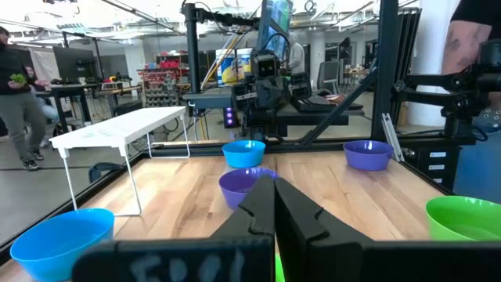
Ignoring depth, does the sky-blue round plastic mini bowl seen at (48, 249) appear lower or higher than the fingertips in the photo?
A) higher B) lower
B
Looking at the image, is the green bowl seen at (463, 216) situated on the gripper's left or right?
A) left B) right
B
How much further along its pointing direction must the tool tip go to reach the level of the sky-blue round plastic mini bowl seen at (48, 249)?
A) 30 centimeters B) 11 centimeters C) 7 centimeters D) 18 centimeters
D
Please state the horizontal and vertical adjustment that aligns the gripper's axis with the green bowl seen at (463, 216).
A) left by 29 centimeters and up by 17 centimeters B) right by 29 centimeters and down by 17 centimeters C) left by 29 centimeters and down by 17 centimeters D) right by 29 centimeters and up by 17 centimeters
B
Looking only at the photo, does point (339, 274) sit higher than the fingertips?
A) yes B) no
B
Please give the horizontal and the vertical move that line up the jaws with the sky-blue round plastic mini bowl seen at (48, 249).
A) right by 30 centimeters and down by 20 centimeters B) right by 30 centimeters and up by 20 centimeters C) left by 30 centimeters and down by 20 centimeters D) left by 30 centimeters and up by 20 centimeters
C
